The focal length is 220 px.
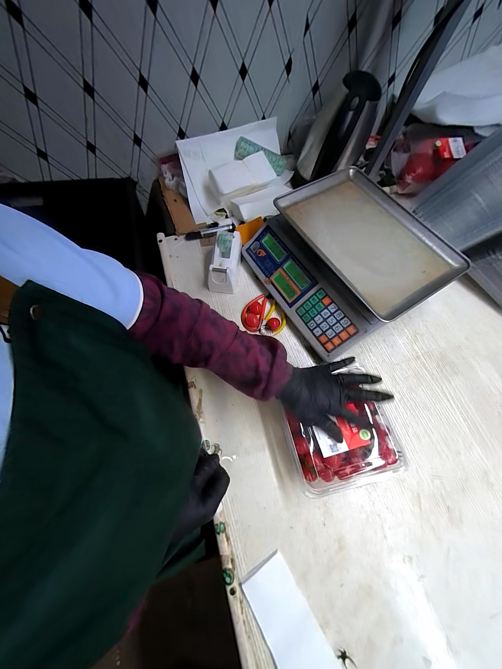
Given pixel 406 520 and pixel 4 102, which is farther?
pixel 4 102

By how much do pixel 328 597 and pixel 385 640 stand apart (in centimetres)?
8.9

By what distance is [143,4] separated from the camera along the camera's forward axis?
442 millimetres

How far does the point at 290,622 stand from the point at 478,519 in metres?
0.341

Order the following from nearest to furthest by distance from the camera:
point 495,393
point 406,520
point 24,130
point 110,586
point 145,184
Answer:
1. point 110,586
2. point 406,520
3. point 495,393
4. point 24,130
5. point 145,184

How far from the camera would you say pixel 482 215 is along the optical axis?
0.445 metres

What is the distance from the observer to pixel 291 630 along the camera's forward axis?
309 millimetres

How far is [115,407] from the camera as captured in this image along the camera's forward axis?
0.203 meters

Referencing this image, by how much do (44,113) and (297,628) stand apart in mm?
1106

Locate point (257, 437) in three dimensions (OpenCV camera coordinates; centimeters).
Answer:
(1.1, 18.7, 39.8)

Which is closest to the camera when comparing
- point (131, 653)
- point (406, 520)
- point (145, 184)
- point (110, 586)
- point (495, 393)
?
point (110, 586)

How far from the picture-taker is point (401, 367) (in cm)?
45.8

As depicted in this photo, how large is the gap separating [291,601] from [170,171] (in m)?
0.992

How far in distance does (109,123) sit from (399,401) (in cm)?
95.7

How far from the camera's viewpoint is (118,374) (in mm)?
215

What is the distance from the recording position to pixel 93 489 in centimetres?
17.5

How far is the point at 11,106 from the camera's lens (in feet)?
1.615

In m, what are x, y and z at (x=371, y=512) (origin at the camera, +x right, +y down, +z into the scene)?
(0.198, 0.294, 0.363)

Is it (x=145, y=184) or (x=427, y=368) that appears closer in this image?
(x=427, y=368)

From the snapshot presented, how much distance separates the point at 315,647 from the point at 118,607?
0.321 m

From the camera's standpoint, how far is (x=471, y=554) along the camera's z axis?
13.61 inches

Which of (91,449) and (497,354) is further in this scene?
(497,354)

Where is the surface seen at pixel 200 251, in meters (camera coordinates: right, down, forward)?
(-0.134, -0.218, 0.577)
